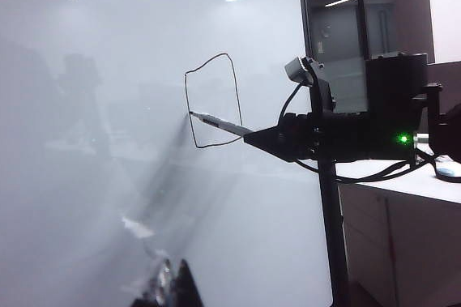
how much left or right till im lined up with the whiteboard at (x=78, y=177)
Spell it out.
Left: fifteen centimetres
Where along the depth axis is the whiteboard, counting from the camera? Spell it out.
Forty-five centimetres
